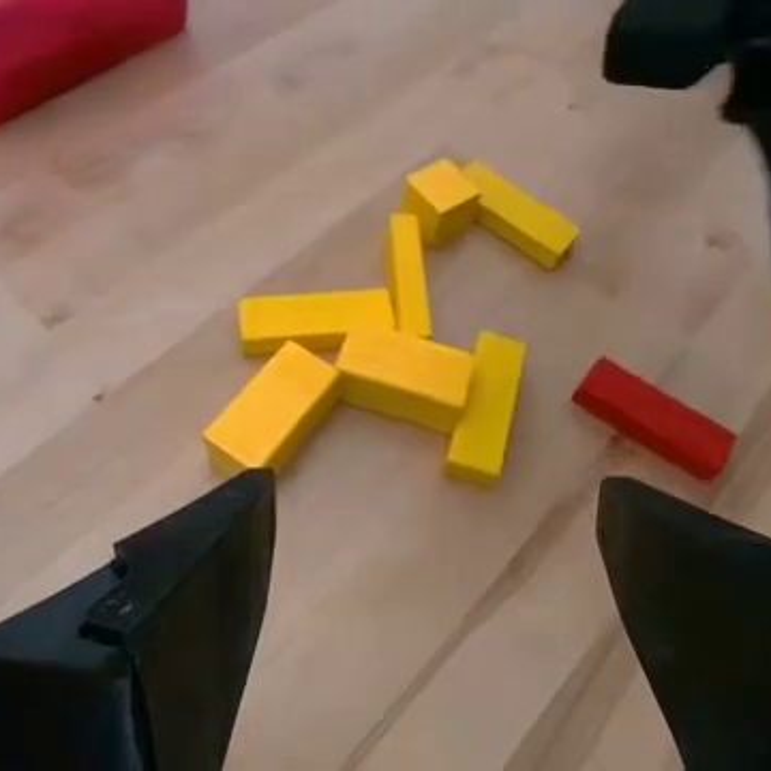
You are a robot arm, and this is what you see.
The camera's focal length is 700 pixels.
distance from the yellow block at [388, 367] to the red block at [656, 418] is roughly 133 millimeters
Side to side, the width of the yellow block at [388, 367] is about 39 millimeters.
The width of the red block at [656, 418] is 27 millimeters.
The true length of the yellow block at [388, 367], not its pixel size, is 62 millimeters.
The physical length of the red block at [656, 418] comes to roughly 75 millimeters.
